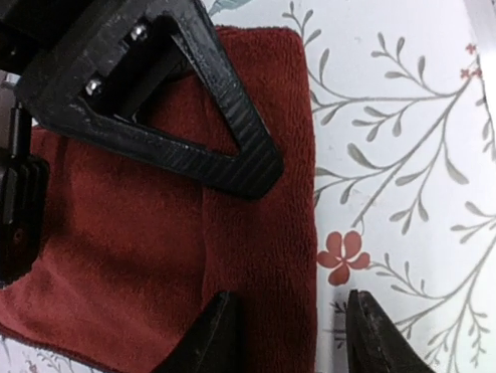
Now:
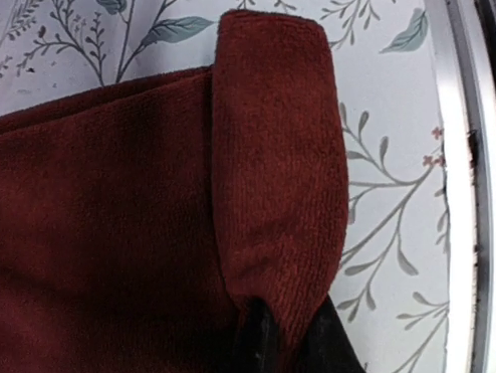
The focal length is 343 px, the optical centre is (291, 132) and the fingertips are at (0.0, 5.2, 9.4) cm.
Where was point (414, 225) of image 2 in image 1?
[458, 134]
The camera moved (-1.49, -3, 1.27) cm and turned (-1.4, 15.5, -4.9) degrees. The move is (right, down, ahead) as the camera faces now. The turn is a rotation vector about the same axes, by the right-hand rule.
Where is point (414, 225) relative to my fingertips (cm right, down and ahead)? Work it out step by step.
In image 1: (458, 134)
Lens distortion: noticeable, but triangulation still works here
Without the rotation = (458, 134) rotated by (1.4, -15.5, 4.9) degrees = (354, 135)
Parallax in y = 135 − 225 = -90 px
Pixels from centre = 135 − 132 = 3 px
Depth = (focal length × move down − pixels from centre × move ahead) ÷ parallax = (343 × (-3) − 3 × 1.27) ÷ (-90) = (-1029 − 3.81) ÷ (-90) = -1032.81 ÷ (-90) = 11.5 cm
Right of the camera ≈ 4.4 cm
Down from the camera ≈ 3.3 cm
From the fingertips = (right, down, depth) − fingertips = (4.4, 3.3, 11.5) − (0.0, 5.2, 9.4) = (4.4, -1.9, 2.1) cm
If I closed now, would that point be between the fingertips? no
